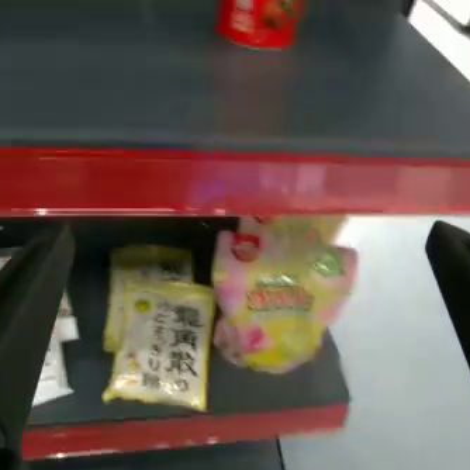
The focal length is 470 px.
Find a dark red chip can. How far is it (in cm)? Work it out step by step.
Pixel: (246, 27)
Opposite edges: (220, 24), (296, 24)
Apparent size = 296 - 220 = 76 px
Actual size: about 6.4 cm
Depth = focal length * actual size / apparent size = 470 * 6.4 / 76 = 39.6 cm
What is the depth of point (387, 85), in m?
0.383
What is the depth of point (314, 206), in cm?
31.7
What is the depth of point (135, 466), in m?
0.946
